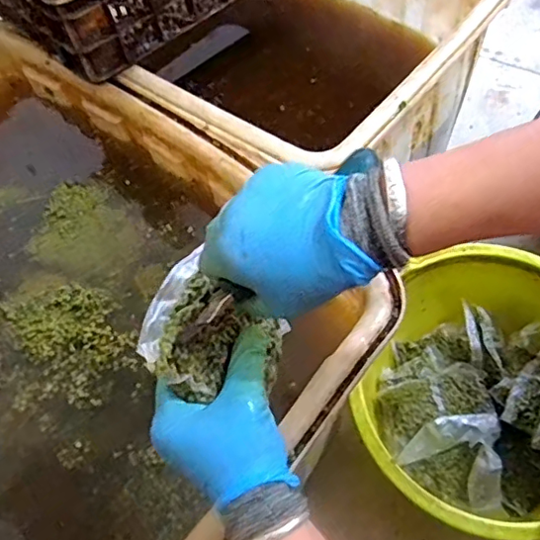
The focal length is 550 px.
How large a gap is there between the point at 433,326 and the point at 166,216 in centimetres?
50.6

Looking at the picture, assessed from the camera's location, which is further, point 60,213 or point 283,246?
point 60,213

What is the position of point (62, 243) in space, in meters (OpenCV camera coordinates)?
(-0.243, -0.033, 0.693)

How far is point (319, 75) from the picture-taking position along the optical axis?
117.7cm

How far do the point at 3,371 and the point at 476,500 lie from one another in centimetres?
61.5

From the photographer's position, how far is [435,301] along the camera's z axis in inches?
37.00

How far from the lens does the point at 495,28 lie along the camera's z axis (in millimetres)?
1303

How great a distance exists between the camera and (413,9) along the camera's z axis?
0.952m

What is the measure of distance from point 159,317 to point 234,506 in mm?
126

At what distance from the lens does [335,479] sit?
860 millimetres

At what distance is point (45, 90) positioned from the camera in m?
0.809

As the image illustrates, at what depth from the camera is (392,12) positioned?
3.261 ft

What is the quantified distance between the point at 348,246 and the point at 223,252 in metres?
0.077

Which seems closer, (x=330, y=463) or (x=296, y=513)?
(x=296, y=513)

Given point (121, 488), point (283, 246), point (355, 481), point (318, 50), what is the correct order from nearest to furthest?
point (283, 246) → point (121, 488) → point (355, 481) → point (318, 50)

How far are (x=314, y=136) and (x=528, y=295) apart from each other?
24.22 inches

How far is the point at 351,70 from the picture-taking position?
1.128 meters

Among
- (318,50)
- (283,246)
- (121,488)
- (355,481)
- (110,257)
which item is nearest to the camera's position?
(283,246)

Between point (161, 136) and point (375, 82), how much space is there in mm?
590

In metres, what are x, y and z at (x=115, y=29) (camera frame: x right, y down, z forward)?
(-0.184, -0.291, 0.680)

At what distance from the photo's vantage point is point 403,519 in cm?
83.1

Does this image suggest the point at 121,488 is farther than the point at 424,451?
No

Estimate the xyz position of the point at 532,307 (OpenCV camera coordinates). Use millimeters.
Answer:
(422, 60, 852)
